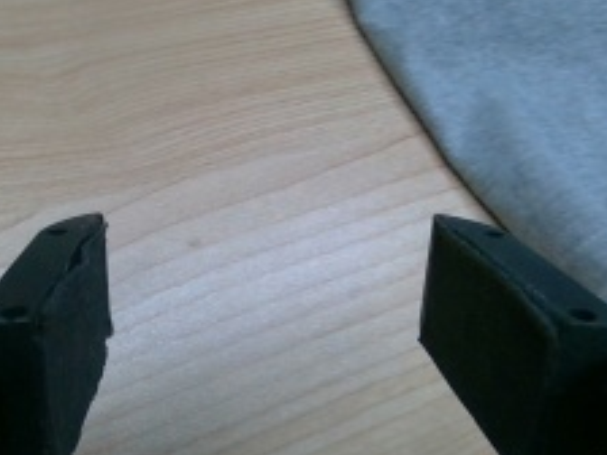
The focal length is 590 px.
Question: Camera distance of the point at 434,169? Use a full sentence.
Answer: The camera is separated from the point at 434,169 by 192 millimetres.

Question: Say whether the point at 475,69 is located less than 120 millimetres from the camera that shot this. (yes/no)
Answer: No.

Question: Tell me the distance from the viewpoint to the point at 25,288. Use a full sentence.
Answer: Seen from the camera, the point at 25,288 lies at a depth of 70 millimetres.

Question: Can you measure the point at 25,288 to the point at 120,431? Use a full sentence.
Answer: From the point at 25,288 to the point at 120,431 it is 60 millimetres.

